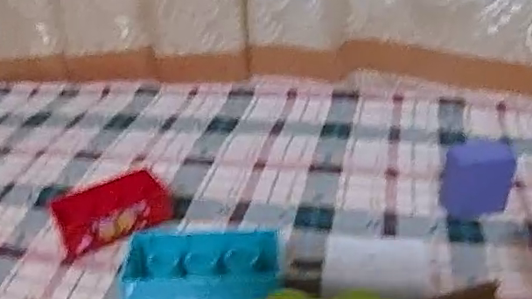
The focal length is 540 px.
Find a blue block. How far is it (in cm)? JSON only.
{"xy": [199, 282], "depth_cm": 19.7}
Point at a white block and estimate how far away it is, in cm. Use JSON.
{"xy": [378, 265], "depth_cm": 23.6}
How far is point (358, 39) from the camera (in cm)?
44.4
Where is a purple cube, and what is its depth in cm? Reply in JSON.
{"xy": [479, 177], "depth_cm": 28.9}
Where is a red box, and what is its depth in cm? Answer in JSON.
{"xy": [115, 212], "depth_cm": 26.5}
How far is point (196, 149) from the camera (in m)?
0.358
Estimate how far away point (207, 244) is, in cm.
21.9
